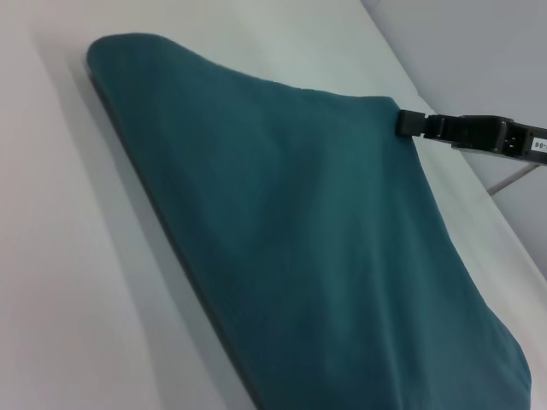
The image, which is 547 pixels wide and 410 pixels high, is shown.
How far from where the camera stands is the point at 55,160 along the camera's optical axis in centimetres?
20.8

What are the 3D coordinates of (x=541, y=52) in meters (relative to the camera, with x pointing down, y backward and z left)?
(-0.231, -0.775, -0.403)

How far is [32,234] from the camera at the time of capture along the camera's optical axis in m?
0.18

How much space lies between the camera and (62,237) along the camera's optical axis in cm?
18.9

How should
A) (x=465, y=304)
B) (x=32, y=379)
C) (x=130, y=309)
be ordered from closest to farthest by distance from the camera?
(x=32, y=379) → (x=130, y=309) → (x=465, y=304)

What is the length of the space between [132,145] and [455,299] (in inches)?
10.70

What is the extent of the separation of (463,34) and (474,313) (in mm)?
590

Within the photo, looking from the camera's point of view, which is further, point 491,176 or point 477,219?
point 491,176

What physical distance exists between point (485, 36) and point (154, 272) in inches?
30.76

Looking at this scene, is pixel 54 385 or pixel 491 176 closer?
pixel 54 385

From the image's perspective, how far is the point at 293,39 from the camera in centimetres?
53.1

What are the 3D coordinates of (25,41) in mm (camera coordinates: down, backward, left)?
(-75, -235, 109)

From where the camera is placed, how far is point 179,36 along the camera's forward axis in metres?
0.35

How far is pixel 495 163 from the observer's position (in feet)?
2.67

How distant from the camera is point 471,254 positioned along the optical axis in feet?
1.83

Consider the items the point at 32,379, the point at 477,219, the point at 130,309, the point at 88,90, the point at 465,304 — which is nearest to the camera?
the point at 32,379

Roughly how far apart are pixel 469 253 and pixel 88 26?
0.44m

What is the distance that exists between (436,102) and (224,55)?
578 millimetres

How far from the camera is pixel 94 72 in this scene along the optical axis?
256mm

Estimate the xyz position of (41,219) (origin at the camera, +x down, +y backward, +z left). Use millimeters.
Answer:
(4, -187, 80)

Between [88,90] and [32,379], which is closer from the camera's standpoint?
[32,379]

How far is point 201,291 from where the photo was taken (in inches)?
8.86

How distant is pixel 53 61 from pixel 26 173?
0.242ft
